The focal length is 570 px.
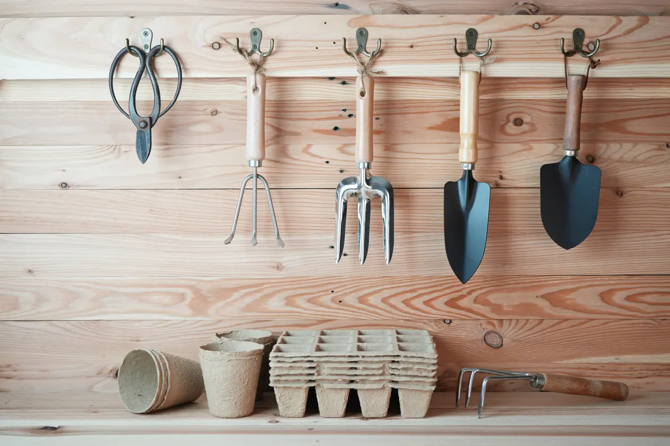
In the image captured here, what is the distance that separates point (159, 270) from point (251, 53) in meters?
0.49

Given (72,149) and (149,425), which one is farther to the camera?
(72,149)

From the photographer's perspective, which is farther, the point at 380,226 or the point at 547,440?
the point at 380,226

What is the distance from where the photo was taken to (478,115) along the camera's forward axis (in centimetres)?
115

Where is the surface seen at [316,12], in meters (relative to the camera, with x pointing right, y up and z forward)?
(-0.04, 0.44, 1.18)

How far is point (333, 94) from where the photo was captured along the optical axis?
3.89 ft

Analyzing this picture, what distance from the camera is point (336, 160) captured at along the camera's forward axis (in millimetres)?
1190

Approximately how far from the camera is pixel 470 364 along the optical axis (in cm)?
121

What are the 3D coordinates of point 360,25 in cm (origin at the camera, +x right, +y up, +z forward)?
(5, 40, 114)

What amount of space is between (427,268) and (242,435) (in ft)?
1.63

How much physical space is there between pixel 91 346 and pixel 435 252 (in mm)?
757

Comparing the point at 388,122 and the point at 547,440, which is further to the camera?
the point at 388,122

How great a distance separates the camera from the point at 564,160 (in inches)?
45.1

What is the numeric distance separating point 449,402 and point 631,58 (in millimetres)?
772

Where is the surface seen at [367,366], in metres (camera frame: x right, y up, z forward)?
(0.06, -0.25, 1.01)

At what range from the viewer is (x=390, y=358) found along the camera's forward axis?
1009 mm

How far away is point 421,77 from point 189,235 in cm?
58

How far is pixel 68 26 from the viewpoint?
3.77 ft

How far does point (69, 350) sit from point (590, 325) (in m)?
1.10

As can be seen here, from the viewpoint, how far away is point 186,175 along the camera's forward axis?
47.0 inches

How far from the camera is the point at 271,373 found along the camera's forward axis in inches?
39.8
